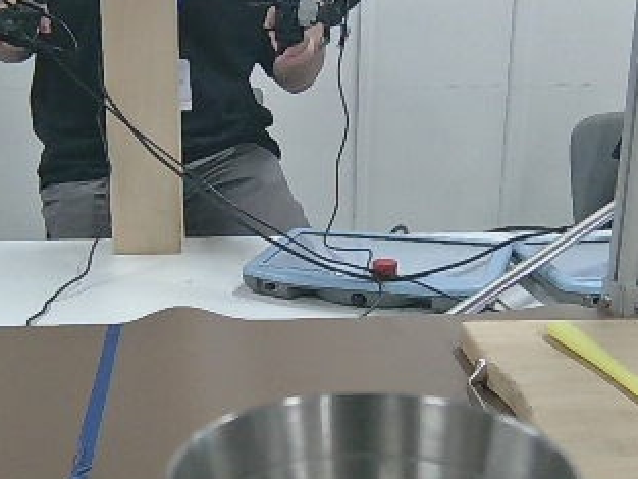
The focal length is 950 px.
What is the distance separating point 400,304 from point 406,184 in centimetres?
164.5

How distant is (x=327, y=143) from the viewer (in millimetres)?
2609

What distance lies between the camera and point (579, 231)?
1186mm

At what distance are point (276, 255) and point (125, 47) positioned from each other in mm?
336

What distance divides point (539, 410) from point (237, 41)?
1.24 meters

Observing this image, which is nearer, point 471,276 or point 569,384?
point 569,384

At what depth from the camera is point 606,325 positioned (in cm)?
63.9

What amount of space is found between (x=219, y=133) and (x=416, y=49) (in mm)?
1097

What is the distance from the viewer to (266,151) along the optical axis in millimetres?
1661

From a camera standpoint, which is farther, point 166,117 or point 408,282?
point 166,117

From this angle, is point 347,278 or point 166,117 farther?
point 166,117

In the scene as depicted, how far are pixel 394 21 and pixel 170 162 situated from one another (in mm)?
1428

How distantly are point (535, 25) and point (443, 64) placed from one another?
26.8cm

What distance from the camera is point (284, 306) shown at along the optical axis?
1058 millimetres

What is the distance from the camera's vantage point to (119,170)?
1.25 metres

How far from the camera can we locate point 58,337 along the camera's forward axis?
65.5 centimetres

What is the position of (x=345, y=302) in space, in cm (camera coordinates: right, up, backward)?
(3.0, -7.1, -106.3)

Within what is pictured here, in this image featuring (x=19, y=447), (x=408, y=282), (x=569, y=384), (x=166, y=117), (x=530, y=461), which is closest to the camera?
(x=530, y=461)

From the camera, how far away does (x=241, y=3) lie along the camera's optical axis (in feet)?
5.30

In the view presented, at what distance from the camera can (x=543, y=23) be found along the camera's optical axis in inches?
102.88

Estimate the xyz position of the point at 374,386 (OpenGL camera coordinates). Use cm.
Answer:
(3.4, -9.0, -57.7)

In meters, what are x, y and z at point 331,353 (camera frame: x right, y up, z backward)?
(0.008, -0.076, -0.631)

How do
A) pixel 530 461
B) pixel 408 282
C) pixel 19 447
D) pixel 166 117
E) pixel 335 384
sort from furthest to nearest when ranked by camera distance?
pixel 166 117
pixel 408 282
pixel 335 384
pixel 19 447
pixel 530 461
